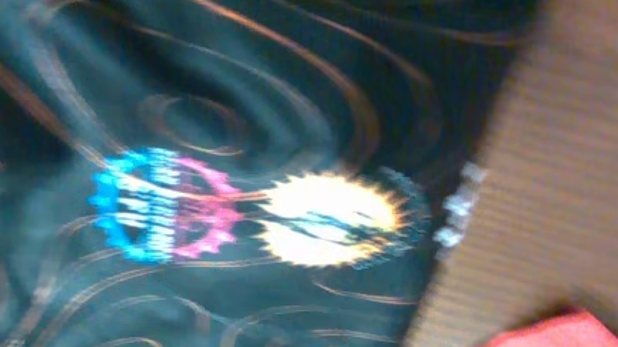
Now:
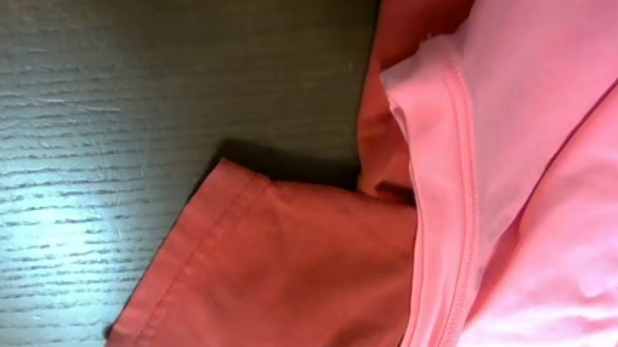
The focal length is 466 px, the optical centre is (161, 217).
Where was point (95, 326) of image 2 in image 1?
out of view
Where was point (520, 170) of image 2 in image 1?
out of view
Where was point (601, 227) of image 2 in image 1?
out of view
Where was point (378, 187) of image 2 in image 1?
out of view
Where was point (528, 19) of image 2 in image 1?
out of view
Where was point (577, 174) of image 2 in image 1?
out of view
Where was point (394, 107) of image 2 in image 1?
out of view
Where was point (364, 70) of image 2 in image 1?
out of view
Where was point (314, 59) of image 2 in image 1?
out of view
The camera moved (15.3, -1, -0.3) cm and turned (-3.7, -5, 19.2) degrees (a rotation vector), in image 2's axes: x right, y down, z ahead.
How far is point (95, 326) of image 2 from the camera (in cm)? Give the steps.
Same point in image 1: out of view, so can't triangulate
Depth: about 20.5 cm
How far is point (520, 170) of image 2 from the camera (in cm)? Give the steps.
Same point in image 1: out of view, so can't triangulate
Depth: about 17.0 cm
